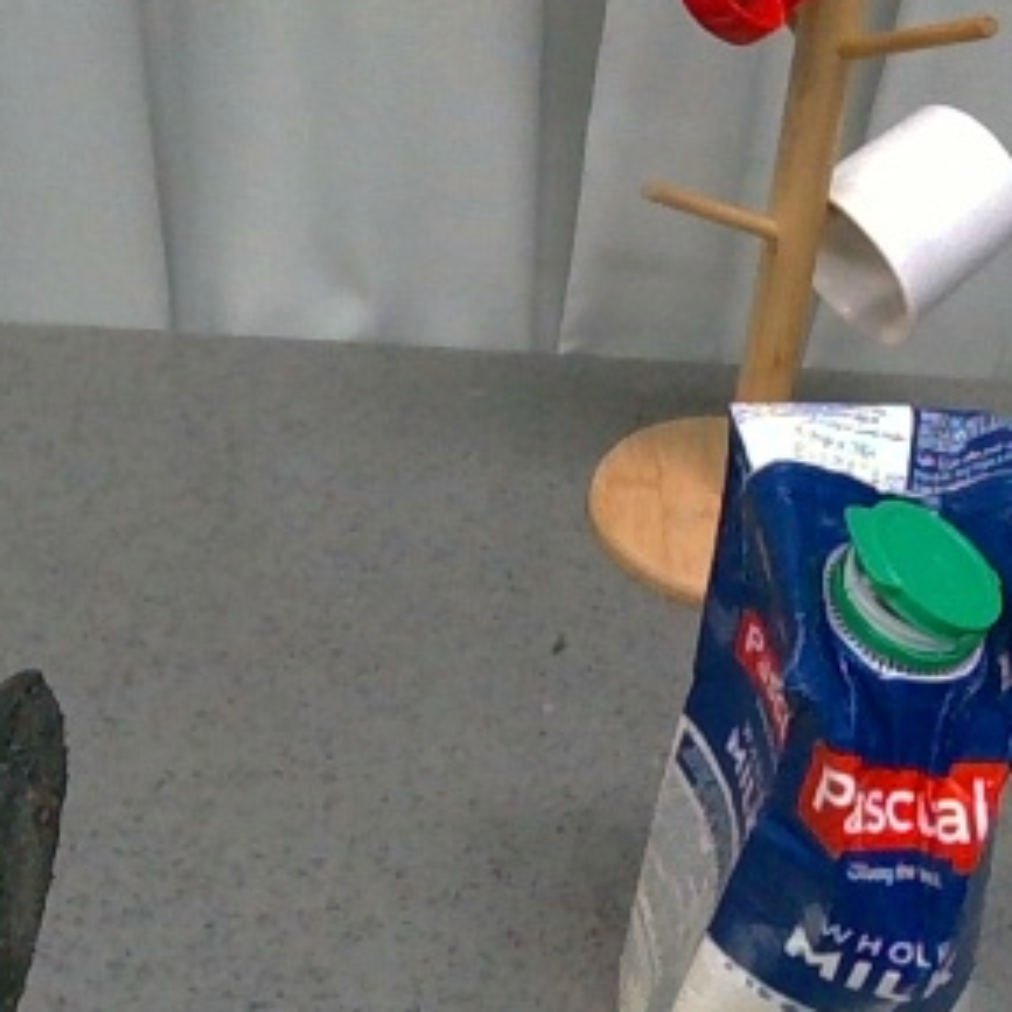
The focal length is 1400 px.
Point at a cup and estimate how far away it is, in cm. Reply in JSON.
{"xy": [922, 204], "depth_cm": 51.0}
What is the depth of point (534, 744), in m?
0.48
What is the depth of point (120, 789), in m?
0.46
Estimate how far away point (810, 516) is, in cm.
27.0
